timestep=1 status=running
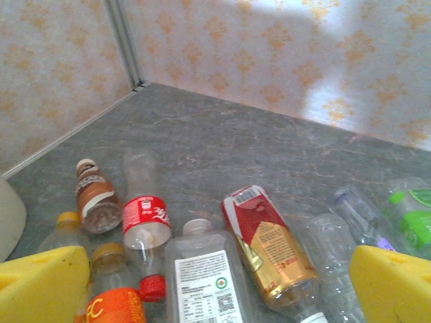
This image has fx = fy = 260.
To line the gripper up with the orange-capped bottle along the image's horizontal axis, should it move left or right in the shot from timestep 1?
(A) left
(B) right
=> A
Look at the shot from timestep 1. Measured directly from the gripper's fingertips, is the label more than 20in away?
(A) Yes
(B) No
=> B
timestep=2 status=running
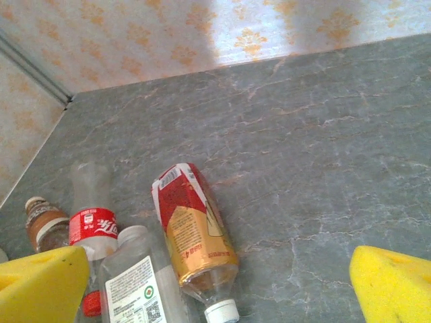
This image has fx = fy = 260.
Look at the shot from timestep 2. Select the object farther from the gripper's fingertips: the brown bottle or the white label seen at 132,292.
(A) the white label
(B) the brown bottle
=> B
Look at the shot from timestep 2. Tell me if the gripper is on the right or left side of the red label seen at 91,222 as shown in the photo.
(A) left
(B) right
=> B
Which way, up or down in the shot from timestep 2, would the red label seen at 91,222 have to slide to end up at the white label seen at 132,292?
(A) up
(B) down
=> B
